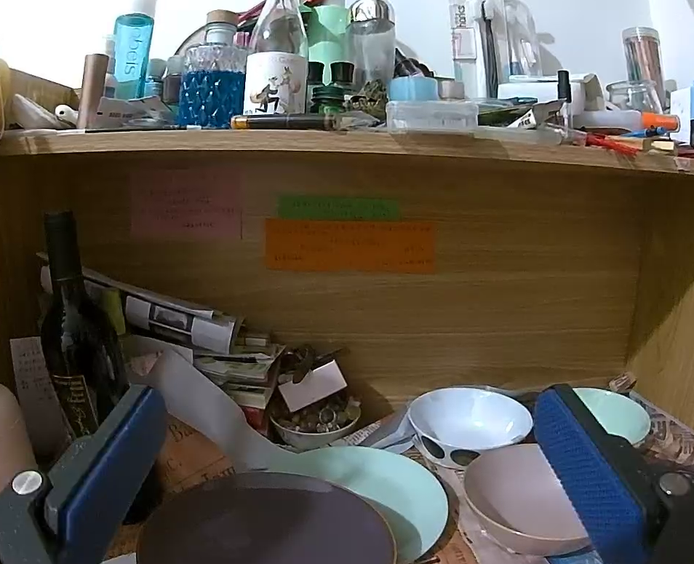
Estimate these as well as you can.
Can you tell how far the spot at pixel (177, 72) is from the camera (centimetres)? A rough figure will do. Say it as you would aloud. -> forty-two centimetres
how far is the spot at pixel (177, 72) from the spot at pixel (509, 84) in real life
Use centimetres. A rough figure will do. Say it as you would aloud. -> thirty-six centimetres
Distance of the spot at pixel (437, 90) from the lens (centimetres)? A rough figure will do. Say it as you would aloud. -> twenty-nine centimetres
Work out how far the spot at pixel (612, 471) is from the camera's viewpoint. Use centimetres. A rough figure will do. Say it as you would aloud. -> seven centimetres
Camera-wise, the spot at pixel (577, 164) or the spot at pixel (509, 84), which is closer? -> the spot at pixel (577, 164)
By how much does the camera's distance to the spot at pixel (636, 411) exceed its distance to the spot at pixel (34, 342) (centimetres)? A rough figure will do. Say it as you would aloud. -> ten centimetres
